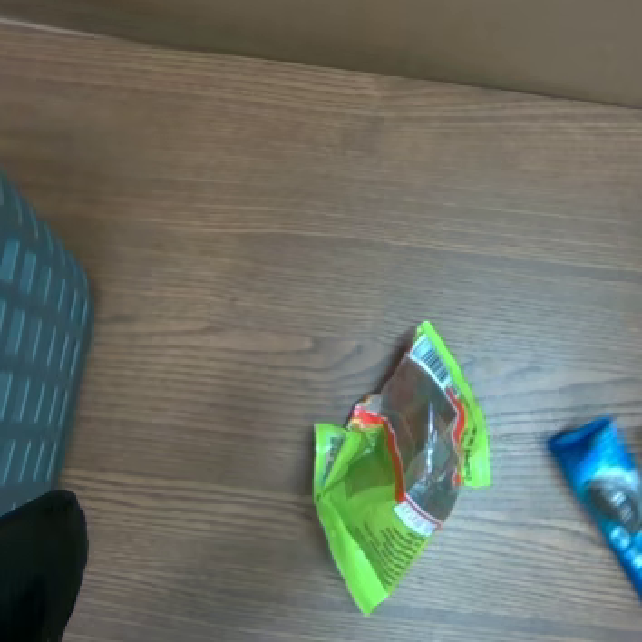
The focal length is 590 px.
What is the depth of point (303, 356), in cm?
47.8
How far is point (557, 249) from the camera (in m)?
0.513
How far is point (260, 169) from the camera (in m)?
0.517
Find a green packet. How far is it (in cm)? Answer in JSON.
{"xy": [398, 459], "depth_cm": 40.4}
